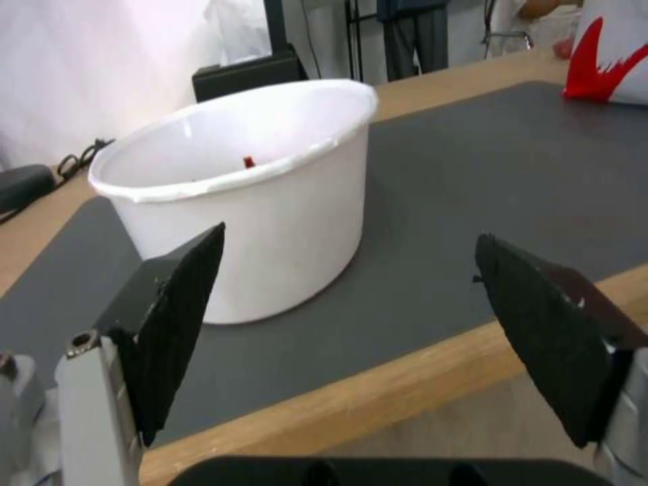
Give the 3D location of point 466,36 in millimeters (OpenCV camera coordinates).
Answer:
(1396, -1531, 3194)

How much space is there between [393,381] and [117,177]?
23.8 centimetres

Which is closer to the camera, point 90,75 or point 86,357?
point 86,357

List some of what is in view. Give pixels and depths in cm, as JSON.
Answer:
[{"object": "bowl", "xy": [250, 190], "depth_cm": 18.0}]

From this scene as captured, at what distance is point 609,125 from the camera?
390mm

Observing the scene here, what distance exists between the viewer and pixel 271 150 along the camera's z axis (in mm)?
368

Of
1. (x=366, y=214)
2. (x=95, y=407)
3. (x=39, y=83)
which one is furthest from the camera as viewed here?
(x=39, y=83)

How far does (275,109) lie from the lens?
36.1 cm

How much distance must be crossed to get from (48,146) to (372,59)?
9.124 ft

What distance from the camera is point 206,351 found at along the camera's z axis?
0.726 ft

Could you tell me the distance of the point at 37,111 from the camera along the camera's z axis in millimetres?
668

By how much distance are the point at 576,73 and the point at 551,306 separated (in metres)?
0.537

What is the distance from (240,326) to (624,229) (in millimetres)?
291

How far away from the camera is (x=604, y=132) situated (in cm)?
37.8

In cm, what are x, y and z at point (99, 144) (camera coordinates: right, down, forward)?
(-46.7, -15.7, 68.0)

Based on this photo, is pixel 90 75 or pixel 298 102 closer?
pixel 298 102

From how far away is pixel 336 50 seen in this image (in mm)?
2869

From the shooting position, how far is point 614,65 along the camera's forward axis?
42.0 centimetres
